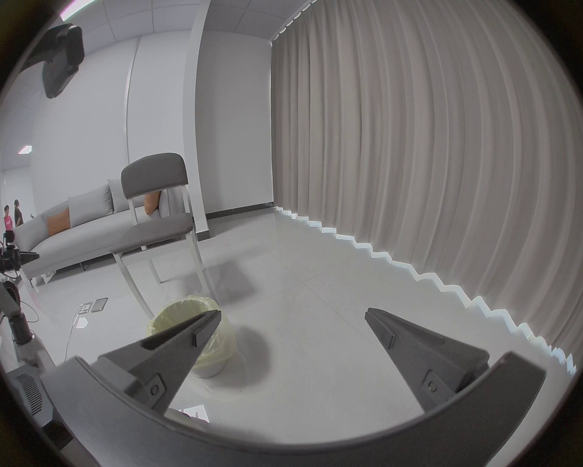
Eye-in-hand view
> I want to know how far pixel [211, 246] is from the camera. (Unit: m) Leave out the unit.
1.373
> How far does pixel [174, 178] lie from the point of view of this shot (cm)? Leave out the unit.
74.5
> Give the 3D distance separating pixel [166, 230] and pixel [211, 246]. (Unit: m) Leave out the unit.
0.860
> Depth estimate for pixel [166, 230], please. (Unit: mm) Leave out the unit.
554
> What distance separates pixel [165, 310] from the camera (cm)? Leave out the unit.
42.9
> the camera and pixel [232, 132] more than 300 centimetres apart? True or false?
False.
